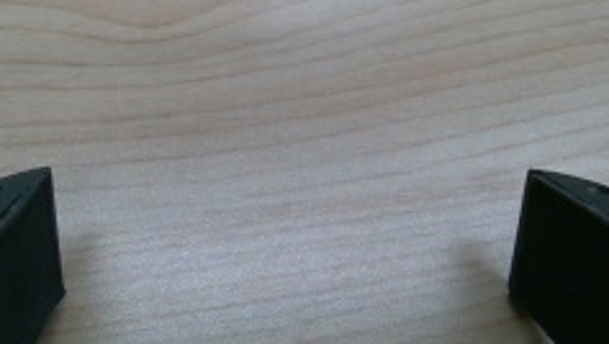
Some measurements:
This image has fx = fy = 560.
the depth at point x=440, y=317? A rough figure will do. -> ~100 millimeters
Depth estimate for point x=566, y=209, please. A rough figure will do. -> ~82 millimeters
What is the distance between the camera and point x=540, y=296? A rough figure will do. -> ~88 millimeters
From the camera, how far is point x=222, y=101? A rough figure will do. -> ~116 millimeters
Check which of point x=78, y=263 and point x=540, y=152 is farther from the camera. -> point x=540, y=152
What's the depth to point x=525, y=216? A rough figure will do. -> ~91 millimeters
What is the direct line distance between point x=525, y=216 and point x=78, y=263? A rough figure will do. -> ~75 millimeters
Could you work out the distance between point x=540, y=296 and point x=566, y=209? A rough figure will do. -> ~15 millimeters
